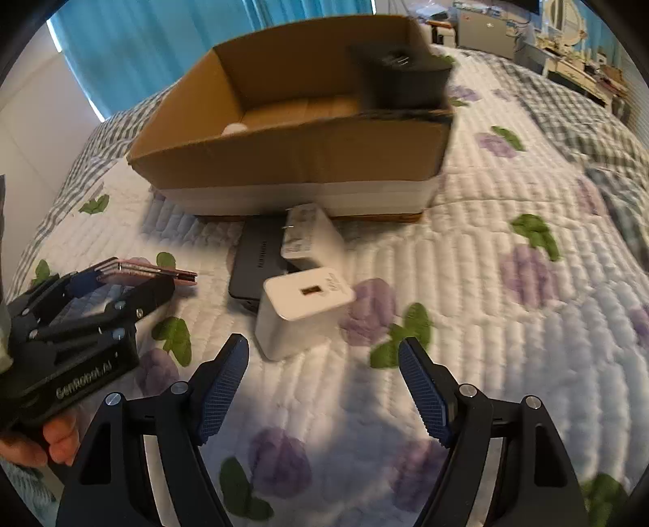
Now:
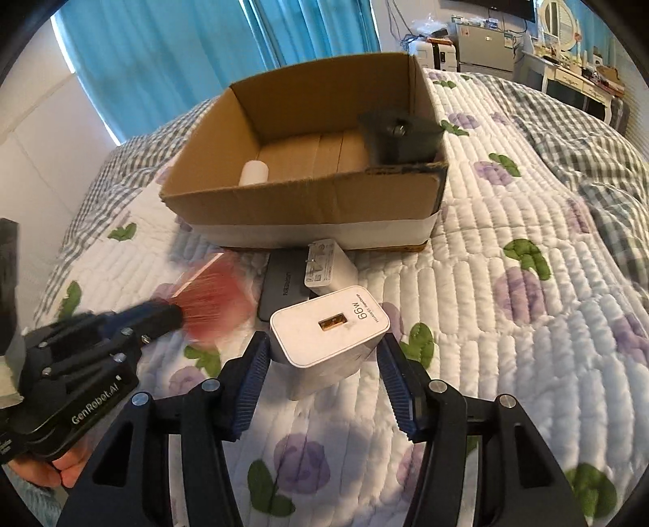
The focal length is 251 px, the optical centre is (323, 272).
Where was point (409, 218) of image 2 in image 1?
[407, 180]
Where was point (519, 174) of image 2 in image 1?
[524, 149]
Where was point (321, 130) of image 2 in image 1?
[309, 94]
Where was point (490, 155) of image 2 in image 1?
[492, 127]
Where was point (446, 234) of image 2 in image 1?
[446, 203]
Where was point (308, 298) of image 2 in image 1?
[286, 272]
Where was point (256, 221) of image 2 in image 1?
[228, 182]
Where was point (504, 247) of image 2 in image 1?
[511, 222]
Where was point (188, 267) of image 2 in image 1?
[159, 239]
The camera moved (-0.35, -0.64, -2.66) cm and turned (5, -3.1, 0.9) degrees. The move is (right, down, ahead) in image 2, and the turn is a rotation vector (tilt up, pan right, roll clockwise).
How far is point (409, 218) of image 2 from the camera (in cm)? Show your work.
Same point in image 1: (407, 180)
Lens distortion: too large to triangulate
Depth: about 16.2 cm
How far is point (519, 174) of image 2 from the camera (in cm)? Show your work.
Same point in image 1: (524, 149)
Lens distortion: too large to triangulate
Depth: about 19.4 cm
